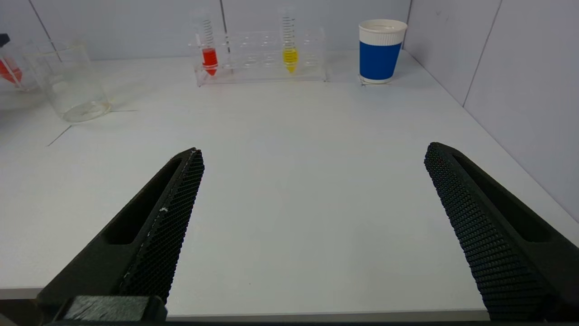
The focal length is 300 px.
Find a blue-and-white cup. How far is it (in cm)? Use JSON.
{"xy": [382, 32], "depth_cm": 45.4}
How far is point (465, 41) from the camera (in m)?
0.43
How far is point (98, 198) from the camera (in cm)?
31.6
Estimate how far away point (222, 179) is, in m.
0.33
